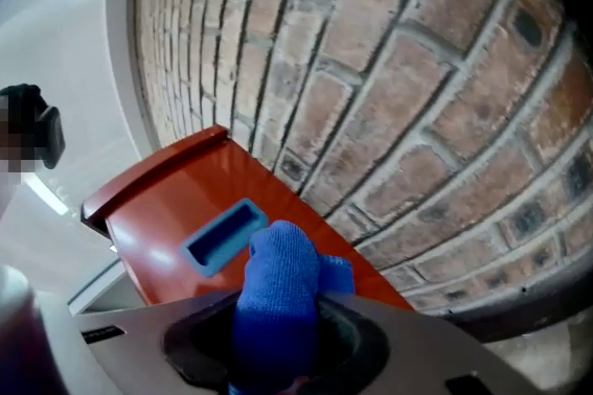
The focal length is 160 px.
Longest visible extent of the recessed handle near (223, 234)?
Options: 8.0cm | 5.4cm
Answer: 8.0cm
